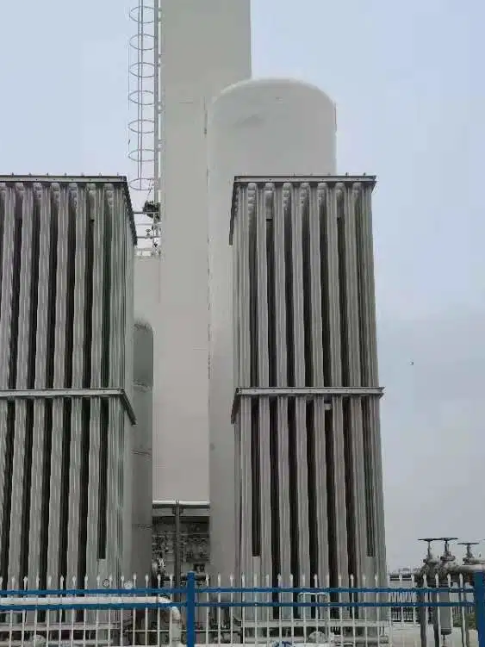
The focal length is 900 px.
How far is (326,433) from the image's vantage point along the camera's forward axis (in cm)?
1625

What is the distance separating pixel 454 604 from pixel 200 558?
17318 millimetres

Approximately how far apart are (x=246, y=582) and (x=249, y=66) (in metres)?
18.5

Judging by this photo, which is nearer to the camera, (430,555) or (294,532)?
(294,532)

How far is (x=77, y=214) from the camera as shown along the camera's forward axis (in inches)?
677

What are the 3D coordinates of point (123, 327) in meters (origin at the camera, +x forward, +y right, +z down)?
(17.29, -2.28, 0.09)

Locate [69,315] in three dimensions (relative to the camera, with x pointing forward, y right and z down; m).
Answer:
(16.75, -3.22, -0.14)

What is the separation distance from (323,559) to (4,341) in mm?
6894

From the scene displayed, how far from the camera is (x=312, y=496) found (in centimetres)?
1598

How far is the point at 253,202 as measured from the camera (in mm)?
17717

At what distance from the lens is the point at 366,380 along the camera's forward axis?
54.7 feet

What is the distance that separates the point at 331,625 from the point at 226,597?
4945 mm

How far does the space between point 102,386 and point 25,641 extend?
4746 millimetres

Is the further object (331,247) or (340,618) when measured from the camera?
(331,247)

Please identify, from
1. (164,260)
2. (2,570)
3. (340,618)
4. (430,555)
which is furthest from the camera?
(164,260)

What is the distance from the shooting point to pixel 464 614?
11.1 metres

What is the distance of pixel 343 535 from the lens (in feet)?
51.0

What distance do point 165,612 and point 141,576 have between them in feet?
20.3

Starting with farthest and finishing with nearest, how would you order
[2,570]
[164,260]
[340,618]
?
[164,260] → [2,570] → [340,618]

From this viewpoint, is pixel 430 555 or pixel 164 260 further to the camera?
pixel 164 260

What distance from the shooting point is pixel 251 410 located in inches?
647

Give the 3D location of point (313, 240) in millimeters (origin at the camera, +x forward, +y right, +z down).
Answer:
(17509, 1347, -1570)

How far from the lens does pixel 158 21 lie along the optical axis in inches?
1307
